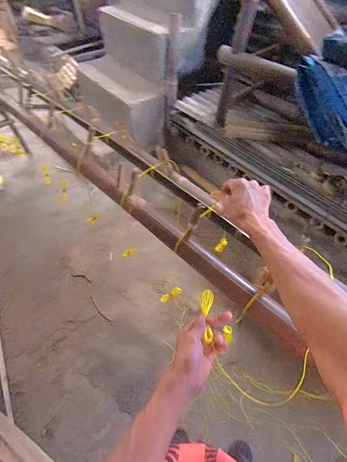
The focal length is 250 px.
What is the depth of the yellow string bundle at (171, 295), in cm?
73.4
